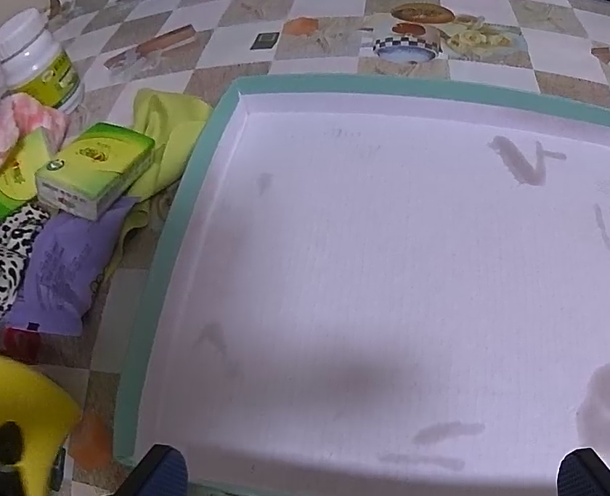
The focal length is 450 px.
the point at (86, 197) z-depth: 221 mm
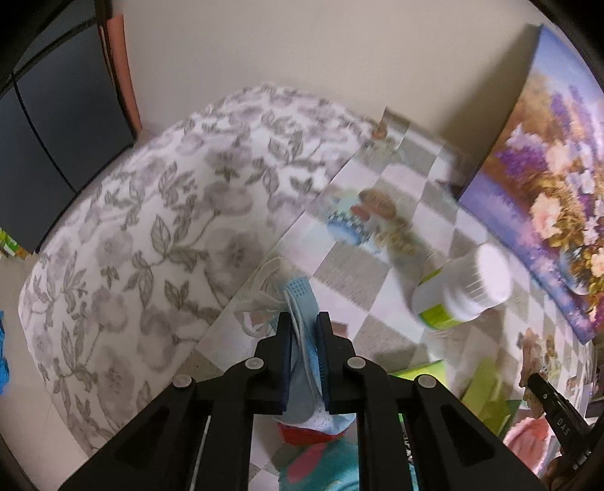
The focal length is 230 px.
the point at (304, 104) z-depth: 379 mm
